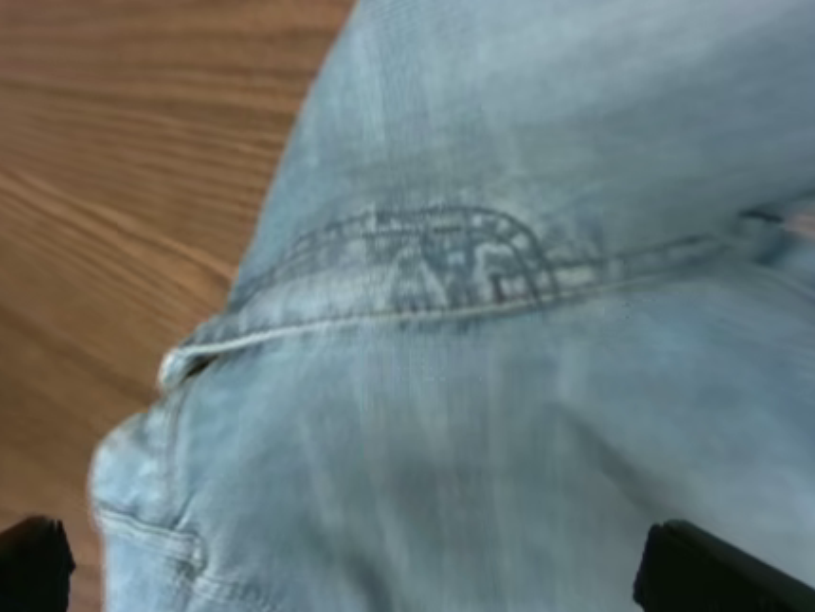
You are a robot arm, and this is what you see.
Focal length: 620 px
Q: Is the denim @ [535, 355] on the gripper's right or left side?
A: Right.
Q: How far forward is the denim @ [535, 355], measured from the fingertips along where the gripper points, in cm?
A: 9.3 cm.
